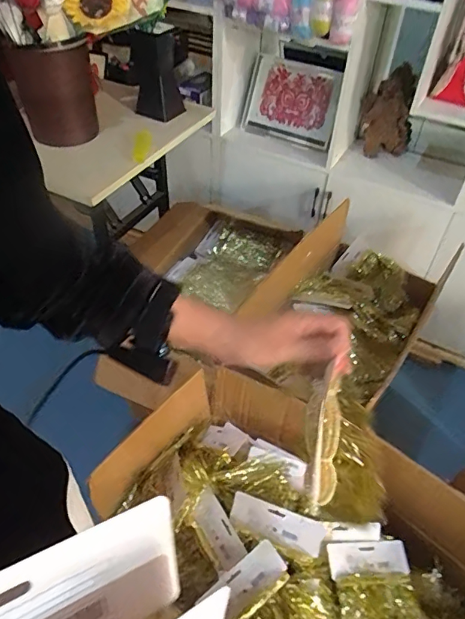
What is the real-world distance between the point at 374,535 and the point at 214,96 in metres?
1.36

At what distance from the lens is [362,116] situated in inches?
64.67

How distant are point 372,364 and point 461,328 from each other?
0.62 m

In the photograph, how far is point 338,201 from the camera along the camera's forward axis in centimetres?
161.4

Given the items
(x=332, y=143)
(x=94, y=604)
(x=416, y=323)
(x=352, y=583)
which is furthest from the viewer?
(x=332, y=143)

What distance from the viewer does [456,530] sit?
861mm

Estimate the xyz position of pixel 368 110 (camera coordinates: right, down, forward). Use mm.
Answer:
(464, -678, 1624)

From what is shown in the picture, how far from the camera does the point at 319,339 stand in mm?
471

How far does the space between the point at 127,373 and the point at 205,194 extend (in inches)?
36.67

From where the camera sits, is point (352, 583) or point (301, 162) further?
point (301, 162)

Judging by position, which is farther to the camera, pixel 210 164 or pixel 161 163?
pixel 210 164

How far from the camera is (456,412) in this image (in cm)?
168.4

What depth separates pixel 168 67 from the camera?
1412 millimetres

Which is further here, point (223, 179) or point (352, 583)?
point (223, 179)

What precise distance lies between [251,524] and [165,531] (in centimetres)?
65.8

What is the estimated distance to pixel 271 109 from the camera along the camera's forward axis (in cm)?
166.7

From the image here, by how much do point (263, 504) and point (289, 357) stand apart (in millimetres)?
462

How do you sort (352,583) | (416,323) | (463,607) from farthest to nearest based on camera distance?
(416,323) > (463,607) > (352,583)

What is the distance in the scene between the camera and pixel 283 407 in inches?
38.25

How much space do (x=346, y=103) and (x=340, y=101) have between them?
0.93 inches

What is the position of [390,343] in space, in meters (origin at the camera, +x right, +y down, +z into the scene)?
(0.447, 0.097, 1.349)

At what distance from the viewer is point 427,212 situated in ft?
4.92

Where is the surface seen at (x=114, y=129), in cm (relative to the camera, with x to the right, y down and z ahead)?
(-34.7, -53.3, 140.6)
